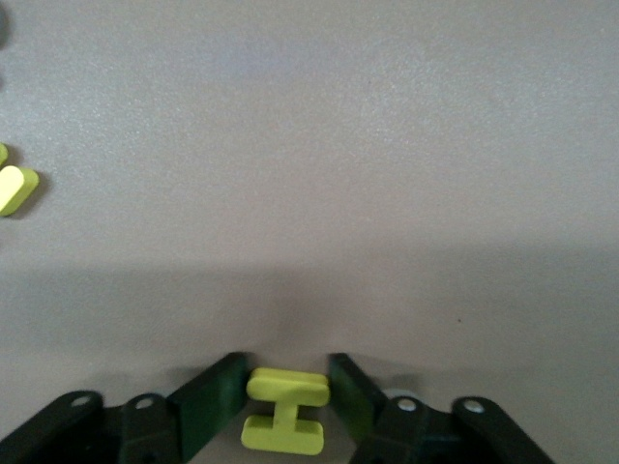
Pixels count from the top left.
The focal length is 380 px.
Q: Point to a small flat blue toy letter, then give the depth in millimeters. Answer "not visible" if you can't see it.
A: not visible
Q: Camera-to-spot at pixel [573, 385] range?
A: 148 millimeters.
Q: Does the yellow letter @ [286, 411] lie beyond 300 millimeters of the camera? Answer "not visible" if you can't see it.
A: No.
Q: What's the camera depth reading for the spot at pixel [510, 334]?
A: 145 millimeters.
